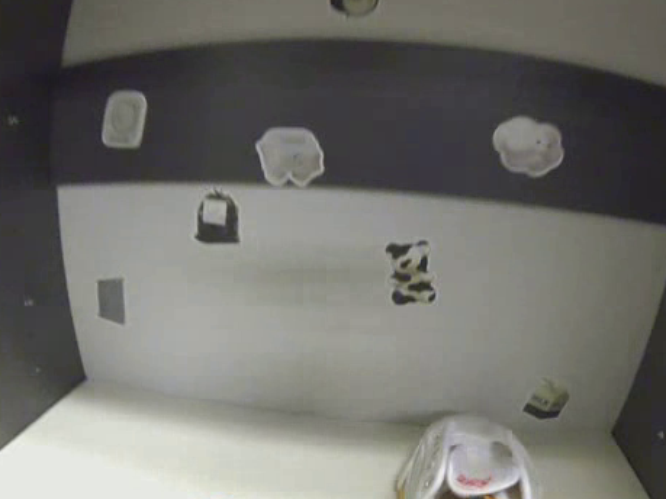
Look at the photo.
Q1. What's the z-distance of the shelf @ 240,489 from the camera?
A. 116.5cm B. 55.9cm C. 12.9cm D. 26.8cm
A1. D

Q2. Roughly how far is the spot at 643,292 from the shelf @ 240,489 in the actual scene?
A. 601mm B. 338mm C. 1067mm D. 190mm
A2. B

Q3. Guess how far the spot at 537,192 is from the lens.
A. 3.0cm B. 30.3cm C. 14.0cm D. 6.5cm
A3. B

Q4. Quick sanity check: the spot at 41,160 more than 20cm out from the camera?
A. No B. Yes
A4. B

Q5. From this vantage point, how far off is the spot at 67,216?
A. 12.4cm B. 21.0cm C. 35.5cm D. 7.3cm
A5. C

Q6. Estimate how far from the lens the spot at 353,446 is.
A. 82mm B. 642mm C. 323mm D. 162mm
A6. C

